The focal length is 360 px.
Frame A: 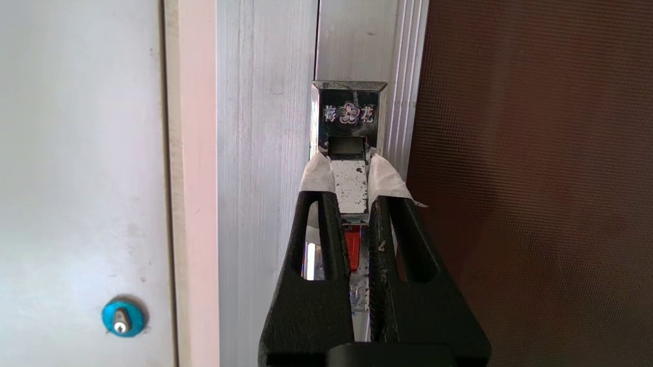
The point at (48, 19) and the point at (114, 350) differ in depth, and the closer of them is the point at (48, 19).
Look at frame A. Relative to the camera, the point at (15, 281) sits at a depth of 25.4 cm.
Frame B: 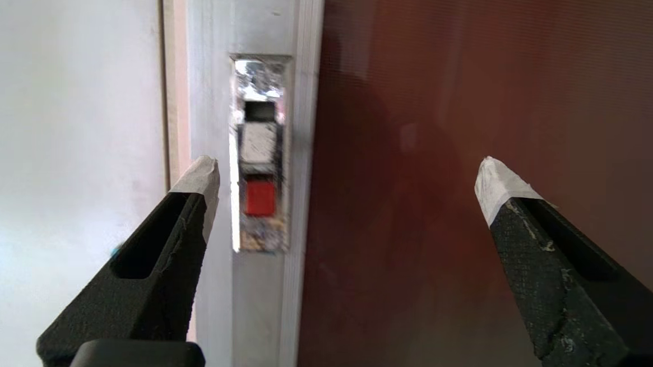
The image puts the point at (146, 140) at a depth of 28.6 cm.
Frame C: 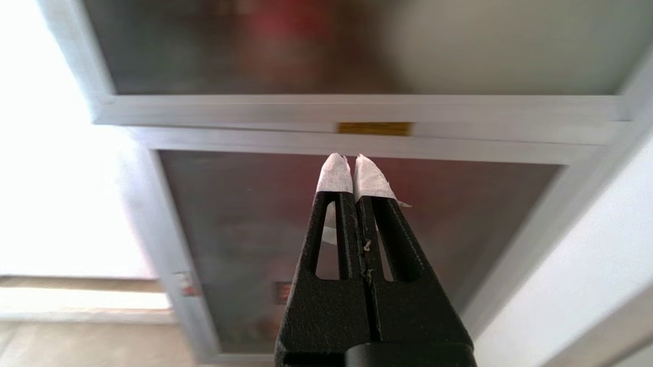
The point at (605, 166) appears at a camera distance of 53.6 cm.
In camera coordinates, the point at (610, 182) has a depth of 56.4 cm.
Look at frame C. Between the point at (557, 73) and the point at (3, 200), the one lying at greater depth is the point at (3, 200).
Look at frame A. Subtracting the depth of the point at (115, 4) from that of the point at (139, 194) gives 3.2 cm.
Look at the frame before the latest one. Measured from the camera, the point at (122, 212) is 30.7 cm away.
